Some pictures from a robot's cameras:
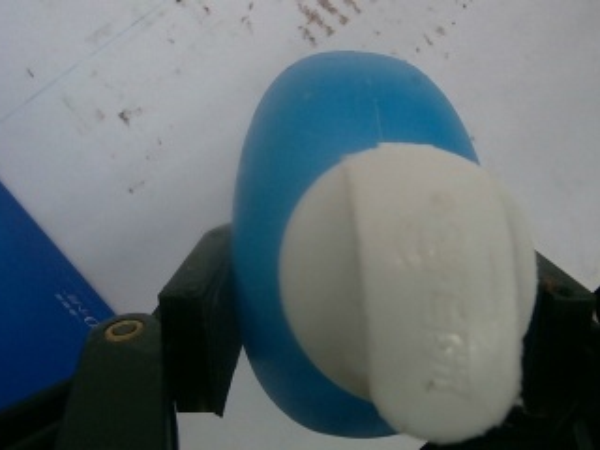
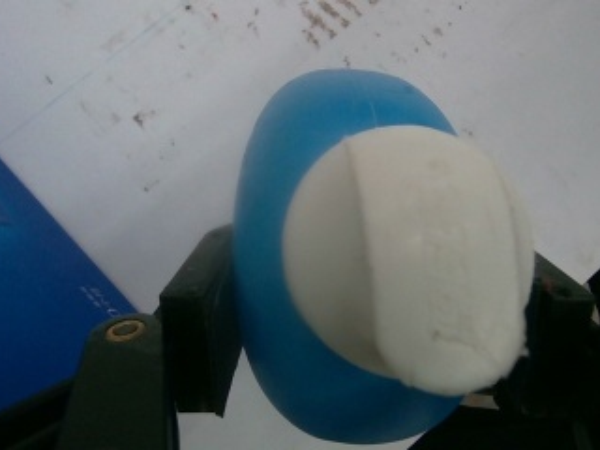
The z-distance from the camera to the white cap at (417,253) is 5.8 centimeters.
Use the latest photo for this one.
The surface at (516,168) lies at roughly 25.5 centimeters from the camera.
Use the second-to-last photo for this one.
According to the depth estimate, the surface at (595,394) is 6.6 centimeters from the camera.
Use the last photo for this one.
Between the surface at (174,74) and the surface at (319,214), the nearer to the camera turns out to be the surface at (319,214).
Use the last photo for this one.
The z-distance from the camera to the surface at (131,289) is 24.3 centimeters.
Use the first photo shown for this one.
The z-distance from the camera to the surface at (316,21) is 24.3 centimeters.
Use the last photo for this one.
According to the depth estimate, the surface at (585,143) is 25.7 centimeters from the camera.
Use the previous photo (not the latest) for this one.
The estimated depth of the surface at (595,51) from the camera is 24.8 centimeters.
